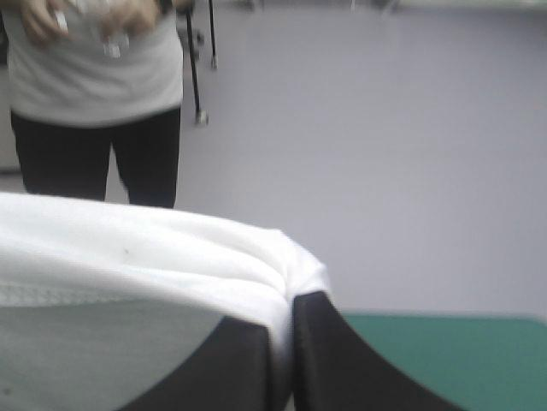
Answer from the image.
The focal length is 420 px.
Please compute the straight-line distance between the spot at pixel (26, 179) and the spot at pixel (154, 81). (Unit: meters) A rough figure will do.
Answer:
0.46
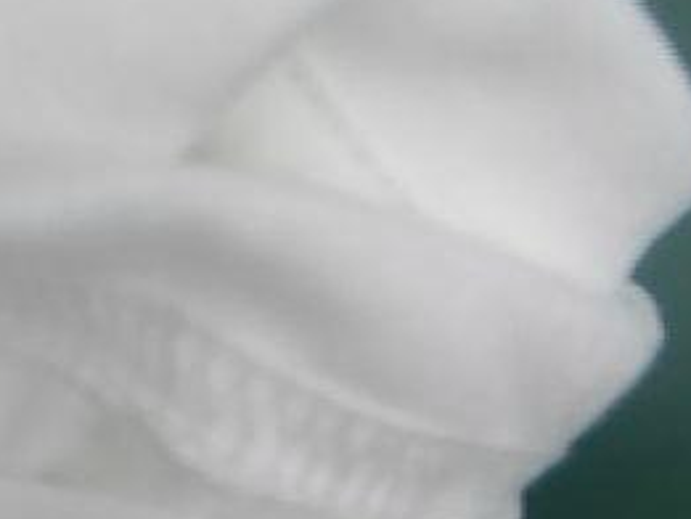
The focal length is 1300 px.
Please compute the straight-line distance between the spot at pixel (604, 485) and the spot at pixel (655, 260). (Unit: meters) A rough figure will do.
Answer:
0.02
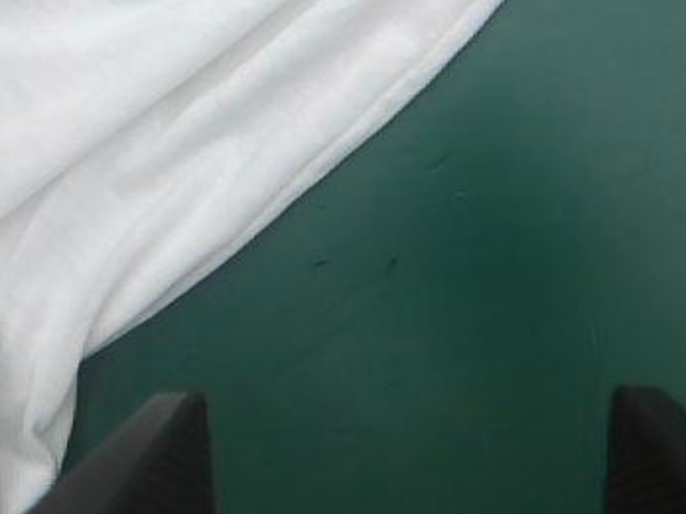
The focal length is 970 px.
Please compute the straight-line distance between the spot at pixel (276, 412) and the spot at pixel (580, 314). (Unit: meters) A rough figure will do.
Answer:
0.09
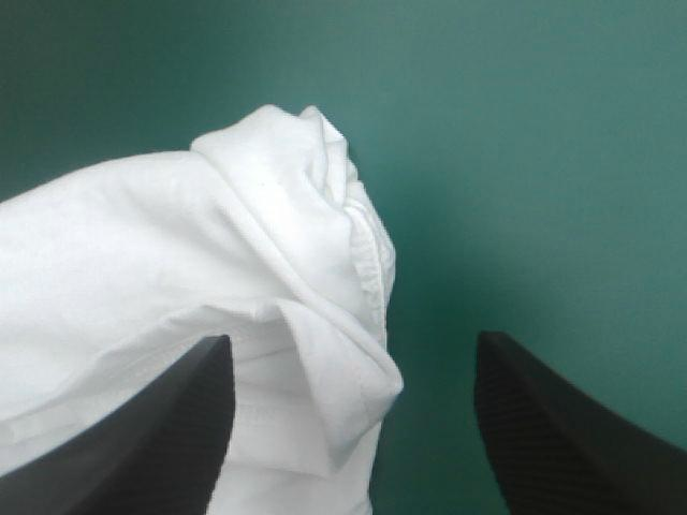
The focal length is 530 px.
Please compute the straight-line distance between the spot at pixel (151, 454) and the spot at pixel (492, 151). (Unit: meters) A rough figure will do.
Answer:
0.13
